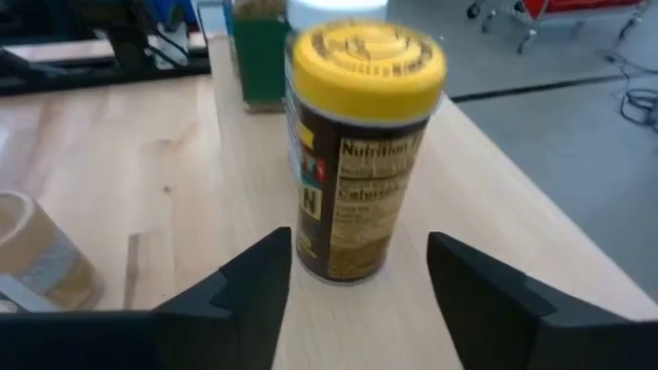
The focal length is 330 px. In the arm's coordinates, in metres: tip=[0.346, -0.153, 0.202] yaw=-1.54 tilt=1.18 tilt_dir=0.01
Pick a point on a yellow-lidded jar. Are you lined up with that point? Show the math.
Yellow-lidded jar: at (368, 70)
Where the gripper would land if it went straight down: (349, 326)
Gap right in the image ≈ -0.002 m
Gap up in the image ≈ 0.022 m
Image right, in the arm's axes = (cos(yaw), sin(yaw)) = (cos(-1.54), sin(-1.54)) = (0.031, -1.000)
Image up, in the arm's axes = (-sin(yaw), cos(yaw)) = (1.000, 0.031)
Move = gap right × image right + gap up × image up = -0.002 × (0.031, -1.000) + 0.022 × (1.000, 0.031) = (0.022, 0.003) m
Goal = tip + move = (0.346, -0.153) + (0.022, 0.003) = (0.368, -0.150) m
Length of the move = √(0.022² + 0.003²) = 0.022 m
Lined up (within 0.02 m)? 0.022 ≥ 0.02, so no
